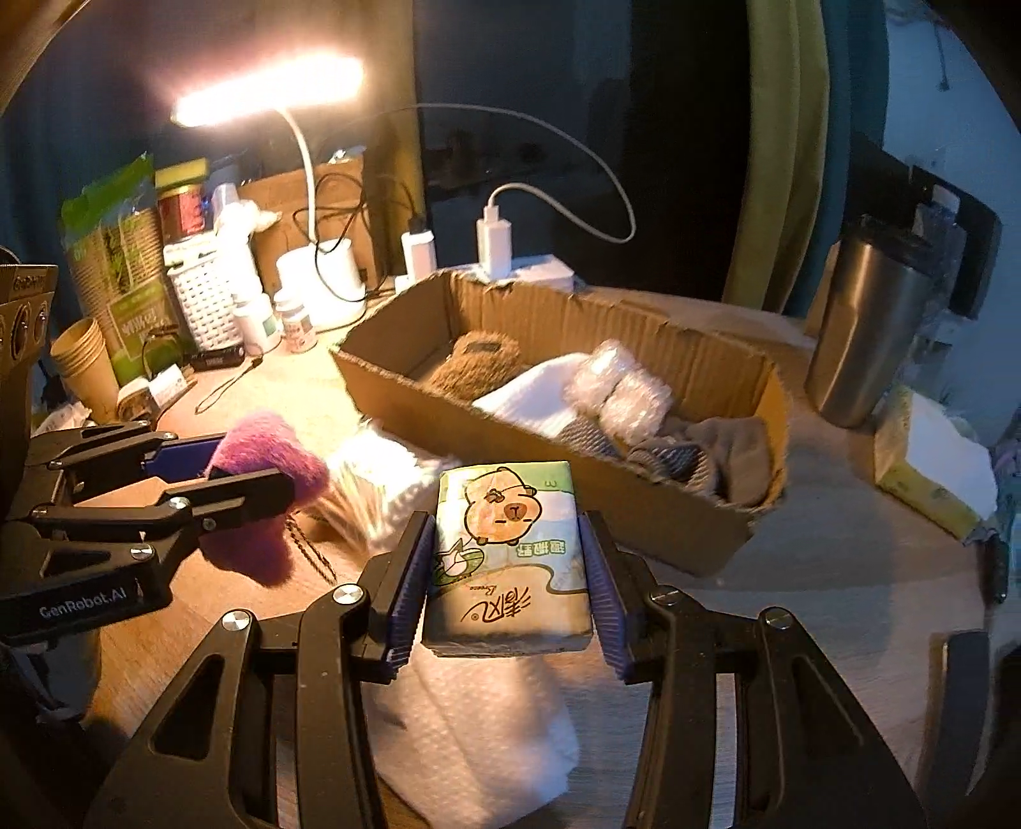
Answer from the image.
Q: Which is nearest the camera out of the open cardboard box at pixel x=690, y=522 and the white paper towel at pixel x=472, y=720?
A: white paper towel
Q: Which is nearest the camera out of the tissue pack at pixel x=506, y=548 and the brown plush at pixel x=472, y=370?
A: tissue pack
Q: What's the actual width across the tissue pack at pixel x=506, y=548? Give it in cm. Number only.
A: 4.2
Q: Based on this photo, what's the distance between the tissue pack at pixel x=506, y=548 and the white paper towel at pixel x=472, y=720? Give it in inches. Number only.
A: 3.3
